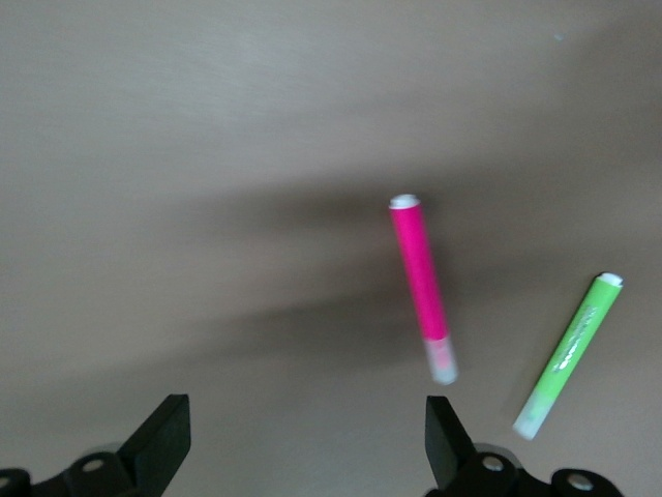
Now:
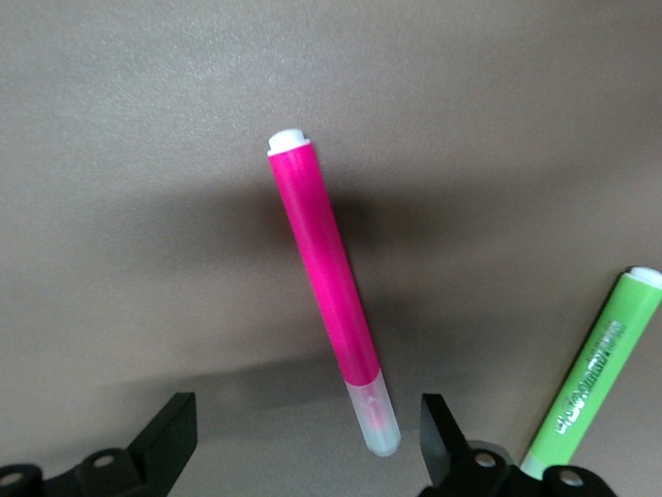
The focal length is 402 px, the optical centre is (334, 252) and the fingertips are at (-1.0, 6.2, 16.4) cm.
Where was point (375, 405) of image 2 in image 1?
[443, 352]
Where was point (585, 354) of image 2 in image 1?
[572, 326]
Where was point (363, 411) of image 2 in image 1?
[434, 356]
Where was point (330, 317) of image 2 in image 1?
[419, 299]
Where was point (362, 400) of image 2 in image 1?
[434, 349]
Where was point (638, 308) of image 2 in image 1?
[604, 297]
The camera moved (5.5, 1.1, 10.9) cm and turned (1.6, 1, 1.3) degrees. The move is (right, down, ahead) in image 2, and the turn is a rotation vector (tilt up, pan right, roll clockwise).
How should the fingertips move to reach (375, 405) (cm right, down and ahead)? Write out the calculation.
Match in image 1: (443, 352)
Lens distortion: small
Corrected for the turn = (443, 352) rotated by (-1.6, -1, -1.3) degrees = (439, 361)
Parallax in x = 439 - 375 = 64 px
Pixels from centre = 439 - 334 = 105 px
Depth = (focal length * move right - pixels from centre * move ahead) / parallax = (402 * 5.5 - 105 * 10.9) / 64 = (2211 - 1144.5) / 64 = 1066.5 / 64 = 16.7 cm
Right of the camera = (x - centre x) * depth / focal length = (375 - 334) * 16.7 / 402 = 1.7 cm
Down from the camera = (y - centre y) * depth / focal length = (405 - 252) * 16.7 / 402 = 6.4 cm
From the fingertips = (right, down, depth) - fingertips = (1.7, 6.4, 16.7) - (-1.0, 6.2, 16.4) = (2.7, 0.2, 0.3) cm
If I closed now, would that point be between the fingertips? maybe
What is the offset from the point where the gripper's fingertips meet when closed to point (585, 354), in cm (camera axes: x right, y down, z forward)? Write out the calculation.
Match in image 1: (572, 326)
Lens distortion: small, but the parallax is too slight for a reliable depth
Depth ≈ 17.4 cm
Right of the camera = (x - centre x) * depth / focal length = (585 - 334) * 17.4 / 402 = 10.9 cm
Down from the camera = (y - centre y) * depth / focal length = (354 - 252) * 17.4 / 402 = 4.4 cm
From the fingertips = (right, down, depth) - fingertips = (10.9, 4.4, 17.4) - (-1.0, 6.2, 16.4) = (11.9, -1.8, 1.0) cm
If I closed now, would that point be between the fingertips? no
